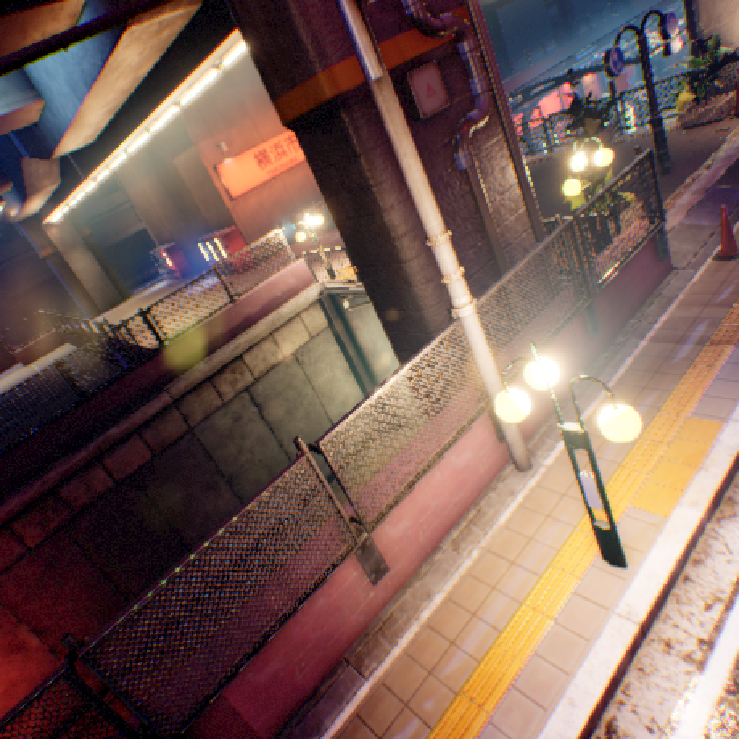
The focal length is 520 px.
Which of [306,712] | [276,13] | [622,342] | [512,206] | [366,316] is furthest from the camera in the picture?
[366,316]

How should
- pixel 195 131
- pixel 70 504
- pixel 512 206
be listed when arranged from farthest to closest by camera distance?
pixel 195 131 → pixel 70 504 → pixel 512 206

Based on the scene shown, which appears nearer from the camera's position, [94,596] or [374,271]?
[374,271]

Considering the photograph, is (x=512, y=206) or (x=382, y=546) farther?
(x=512, y=206)

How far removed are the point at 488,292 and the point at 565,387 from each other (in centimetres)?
239

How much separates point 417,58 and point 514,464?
18.1 feet

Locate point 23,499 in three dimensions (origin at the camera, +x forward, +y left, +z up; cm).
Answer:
(1221, 844, -317)

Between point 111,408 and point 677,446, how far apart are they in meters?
12.9

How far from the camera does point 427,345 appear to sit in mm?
5315

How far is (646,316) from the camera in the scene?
8.20 metres

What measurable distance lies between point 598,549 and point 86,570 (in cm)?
1331

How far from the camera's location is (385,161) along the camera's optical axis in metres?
6.86

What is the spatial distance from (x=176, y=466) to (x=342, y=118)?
1141 cm

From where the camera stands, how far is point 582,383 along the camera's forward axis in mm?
7431

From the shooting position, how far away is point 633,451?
612 cm

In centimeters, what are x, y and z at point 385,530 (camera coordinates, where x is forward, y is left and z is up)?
(551, -16, -169)

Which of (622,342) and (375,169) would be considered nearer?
(375,169)

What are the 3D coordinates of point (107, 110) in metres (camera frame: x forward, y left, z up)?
(12.06, 6.40, 6.33)

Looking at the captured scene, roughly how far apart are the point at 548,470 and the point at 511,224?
426 centimetres

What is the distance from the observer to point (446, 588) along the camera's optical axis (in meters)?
5.57

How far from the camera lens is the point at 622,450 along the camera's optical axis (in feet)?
20.4

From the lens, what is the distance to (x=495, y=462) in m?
6.55

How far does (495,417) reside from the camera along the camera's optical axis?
632 cm
